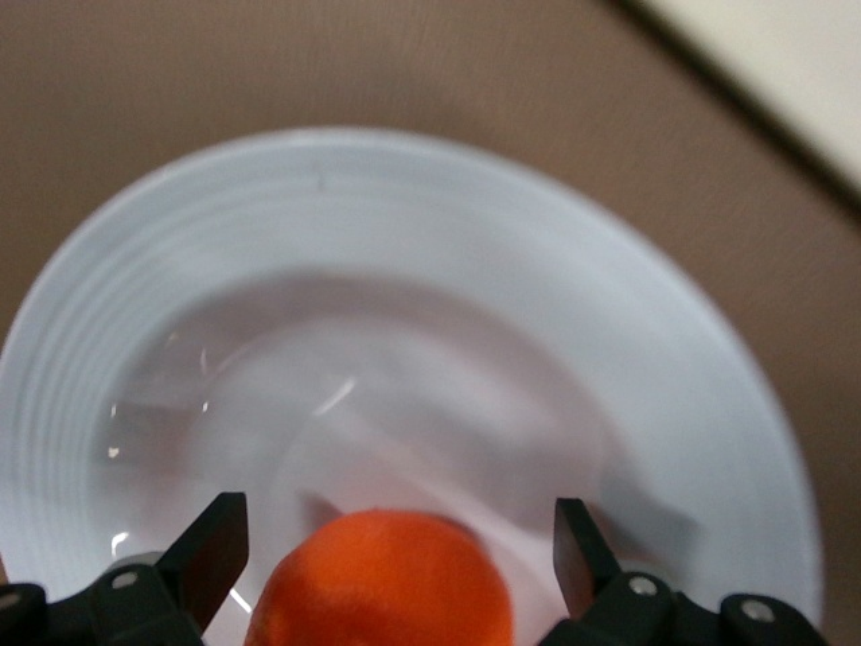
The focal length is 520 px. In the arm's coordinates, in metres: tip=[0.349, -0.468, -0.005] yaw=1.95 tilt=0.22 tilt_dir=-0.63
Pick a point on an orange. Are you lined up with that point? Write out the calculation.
Orange: pixel (384, 584)
Where the gripper would land: (401, 525)
Gap right in the picture ≈ 0.006 m (as if seen from straight overhead; perspective puts the point's pixel left of the landing spot)
Gap up in the picture ≈ 0.010 m (as if seen from straight overhead; perspective puts the point's pixel below the landing spot)
Picture right, in the arm's axes = (cos(yaw), sin(yaw)) = (cos(1.95), sin(1.95)) = (-0.370, 0.929)
Picture up, in the arm's axes = (-sin(yaw), cos(yaw)) = (-0.929, -0.370)
Move = gap right * picture right + gap up * picture up = 0.006 * (-0.370, 0.929) + 0.010 * (-0.929, -0.370) = (-0.012, 0.002) m
Target = tip + move = (0.349, -0.468) + (-0.012, 0.002) = (0.337, -0.466) m
Distance to move = sqrt((-0.012)^2 + 0.002^2) = 0.012 m
Lined up (within 0.02 m)? 0.012 < 0.02, so yes
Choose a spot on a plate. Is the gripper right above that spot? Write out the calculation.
Plate: pixel (404, 187)
Where the gripper would land: (401, 525)
Gap right in the picture ≈ 0.011 m
Gap up in the picture ≈ 0.101 m
Picture right, in the arm's axes = (cos(yaw), sin(yaw)) = (cos(1.95), sin(1.95)) = (-0.370, 0.929)
Picture up, in the arm's axes = (-sin(yaw), cos(yaw)) = (-0.929, -0.370)
Move = gap right * picture right + gap up * picture up = 0.011 * (-0.370, 0.929) + 0.101 * (-0.929, -0.370) = (-0.098, -0.027) m
Target = tip + move = (0.349, -0.468) + (-0.098, -0.027) = (0.251, -0.495) m
Distance to move = sqrt((-0.098)^2 + (-0.027)^2) = 0.102 m
Lined up (within 0.02 m)? 0.102 >= 0.02, so no
